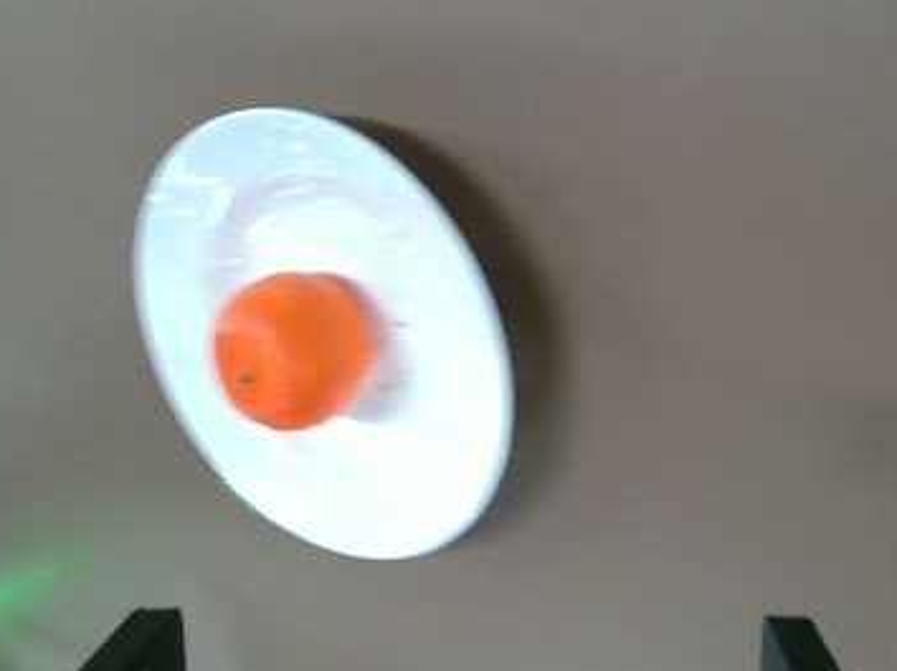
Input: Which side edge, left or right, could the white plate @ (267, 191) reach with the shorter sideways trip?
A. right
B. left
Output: B
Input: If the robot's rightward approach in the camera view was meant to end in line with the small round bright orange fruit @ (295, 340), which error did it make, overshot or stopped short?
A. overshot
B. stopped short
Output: A
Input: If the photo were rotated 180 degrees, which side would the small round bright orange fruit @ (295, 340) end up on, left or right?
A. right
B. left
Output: A
